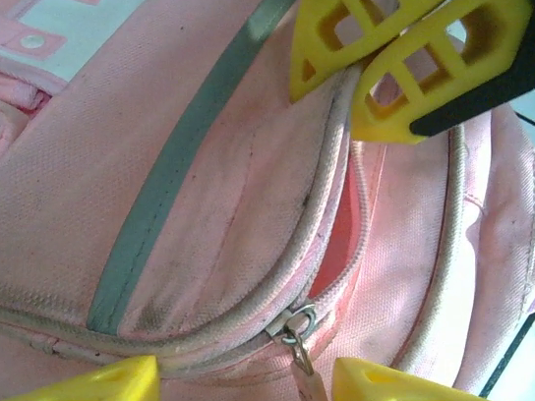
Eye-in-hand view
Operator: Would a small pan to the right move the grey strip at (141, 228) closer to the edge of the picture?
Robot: yes
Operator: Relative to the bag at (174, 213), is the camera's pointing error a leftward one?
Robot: no
